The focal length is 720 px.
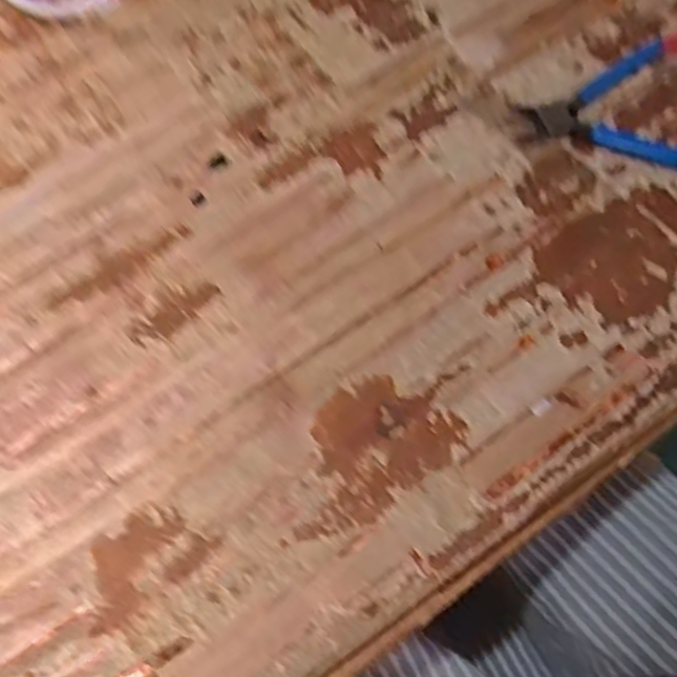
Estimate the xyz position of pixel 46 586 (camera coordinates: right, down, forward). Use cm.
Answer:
(-13.5, 11.5, 32.4)

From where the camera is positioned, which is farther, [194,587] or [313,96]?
[313,96]

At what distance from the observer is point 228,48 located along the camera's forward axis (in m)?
0.49

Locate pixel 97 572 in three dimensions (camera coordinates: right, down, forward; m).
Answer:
(-0.112, 0.108, 0.325)

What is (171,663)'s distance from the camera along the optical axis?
0.31 m

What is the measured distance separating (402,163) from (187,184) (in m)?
0.13

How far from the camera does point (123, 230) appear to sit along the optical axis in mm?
420

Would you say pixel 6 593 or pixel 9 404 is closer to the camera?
pixel 6 593

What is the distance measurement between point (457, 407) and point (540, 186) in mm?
150

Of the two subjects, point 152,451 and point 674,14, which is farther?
point 674,14

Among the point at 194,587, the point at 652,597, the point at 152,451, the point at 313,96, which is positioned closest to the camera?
the point at 194,587

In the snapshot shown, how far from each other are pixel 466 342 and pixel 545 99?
0.18 m

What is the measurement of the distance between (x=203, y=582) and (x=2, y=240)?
0.24 meters

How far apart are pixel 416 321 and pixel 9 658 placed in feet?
0.83

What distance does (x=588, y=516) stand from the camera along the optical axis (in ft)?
1.44

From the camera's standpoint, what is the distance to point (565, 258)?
1.313ft

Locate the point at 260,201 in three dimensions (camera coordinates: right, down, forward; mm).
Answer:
(-46, -80, 424)

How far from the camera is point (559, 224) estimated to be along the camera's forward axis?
41.1cm

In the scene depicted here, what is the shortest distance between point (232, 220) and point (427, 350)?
5.44 inches

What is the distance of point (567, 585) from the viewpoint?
1.447 ft

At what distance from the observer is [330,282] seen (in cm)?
40.2

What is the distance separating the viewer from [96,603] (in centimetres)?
31.8

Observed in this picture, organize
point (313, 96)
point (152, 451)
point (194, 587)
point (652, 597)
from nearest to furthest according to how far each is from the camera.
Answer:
point (194, 587) → point (152, 451) → point (652, 597) → point (313, 96)
